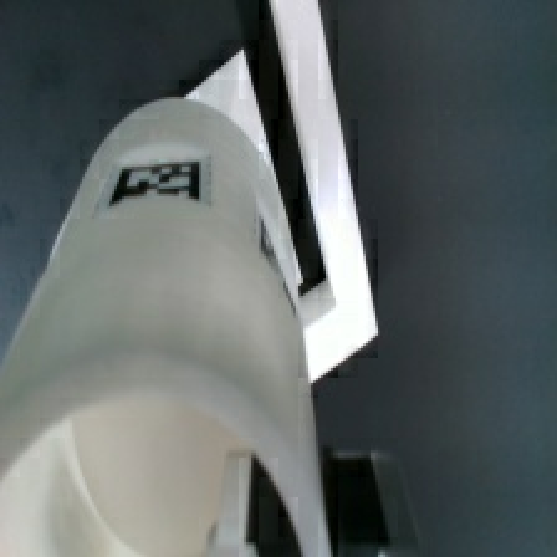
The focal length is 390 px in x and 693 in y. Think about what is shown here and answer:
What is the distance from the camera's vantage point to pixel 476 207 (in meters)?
0.26

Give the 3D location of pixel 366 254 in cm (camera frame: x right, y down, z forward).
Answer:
(5.5, -0.7, 25.6)

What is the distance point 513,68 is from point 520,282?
82mm

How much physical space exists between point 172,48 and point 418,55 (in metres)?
0.15

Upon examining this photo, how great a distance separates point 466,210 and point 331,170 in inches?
4.06

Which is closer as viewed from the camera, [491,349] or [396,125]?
[396,125]

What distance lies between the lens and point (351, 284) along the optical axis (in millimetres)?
227

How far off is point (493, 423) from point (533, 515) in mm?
63

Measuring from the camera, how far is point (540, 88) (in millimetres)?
250

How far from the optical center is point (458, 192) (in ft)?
0.84

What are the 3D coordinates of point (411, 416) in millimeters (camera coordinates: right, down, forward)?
(91, 57, 278)

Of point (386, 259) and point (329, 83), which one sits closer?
point (329, 83)

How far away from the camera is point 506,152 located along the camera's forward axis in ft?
0.83

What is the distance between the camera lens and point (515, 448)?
0.29 meters

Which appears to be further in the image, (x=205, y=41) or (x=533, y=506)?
(x=533, y=506)

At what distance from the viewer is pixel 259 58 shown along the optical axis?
0.23 metres

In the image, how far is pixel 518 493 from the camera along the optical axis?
0.30 m

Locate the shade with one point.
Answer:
[162, 324]
